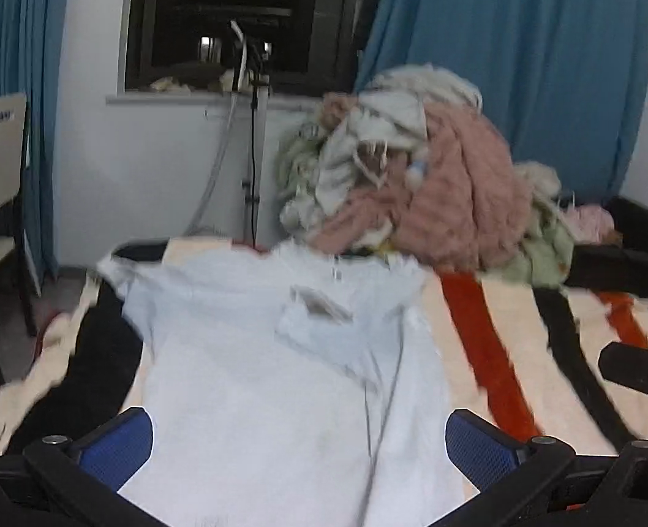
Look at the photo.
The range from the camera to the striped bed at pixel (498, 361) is 66 cm.
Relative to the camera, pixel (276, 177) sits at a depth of 173 cm.
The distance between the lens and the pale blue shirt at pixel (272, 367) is 55 cm.
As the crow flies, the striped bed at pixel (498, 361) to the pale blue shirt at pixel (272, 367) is 35 cm.
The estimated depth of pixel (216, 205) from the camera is 174 cm.
